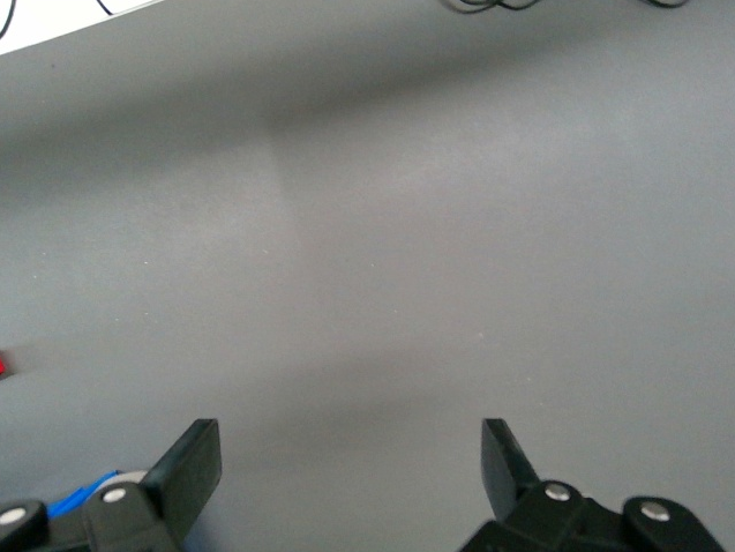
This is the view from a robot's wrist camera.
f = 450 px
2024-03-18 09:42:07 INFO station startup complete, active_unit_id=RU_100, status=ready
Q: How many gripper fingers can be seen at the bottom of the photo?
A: There are two gripper fingers.
Q: The surface at x=517, y=467 or the surface at x=250, y=286, farther from camera?
A: surface at x=250, y=286
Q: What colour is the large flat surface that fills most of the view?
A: Grey
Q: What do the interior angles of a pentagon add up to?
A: The interior angles of a pentagon add up to 540 degrees.
Q: Estimate the camera's range to the spot at x=1, y=367. Measure in mm. Just the number.
A: 642
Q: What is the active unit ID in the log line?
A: RU_100
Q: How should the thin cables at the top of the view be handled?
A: Lift them gently without pulling hard or bending them sharply.
Q: Given 800 mm, is the surface at x=687, y=178 nearer the camera than that?
A: Yes.
